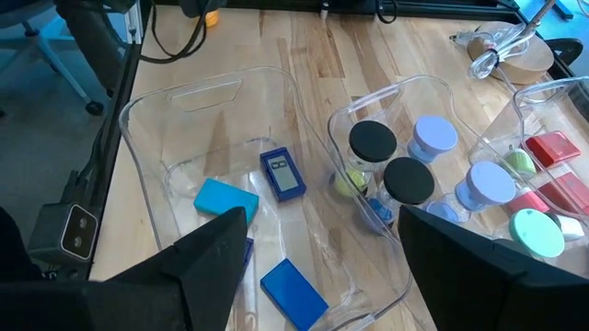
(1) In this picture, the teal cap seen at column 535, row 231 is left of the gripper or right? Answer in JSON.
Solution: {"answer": "right"}
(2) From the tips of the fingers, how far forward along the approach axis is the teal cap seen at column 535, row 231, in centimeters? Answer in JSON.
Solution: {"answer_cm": 13}
